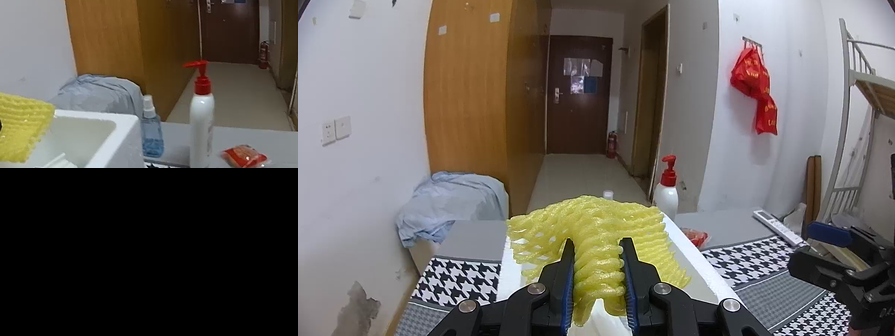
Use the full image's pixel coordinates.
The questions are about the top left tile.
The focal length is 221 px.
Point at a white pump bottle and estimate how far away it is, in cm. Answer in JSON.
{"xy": [201, 128], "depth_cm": 35.2}
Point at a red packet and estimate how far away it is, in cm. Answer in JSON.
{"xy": [245, 156], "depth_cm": 37.6}
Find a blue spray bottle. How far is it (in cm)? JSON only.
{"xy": [151, 130], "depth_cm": 43.5}
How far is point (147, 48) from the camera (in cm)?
152.8
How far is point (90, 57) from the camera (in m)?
1.630
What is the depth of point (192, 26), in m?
3.028
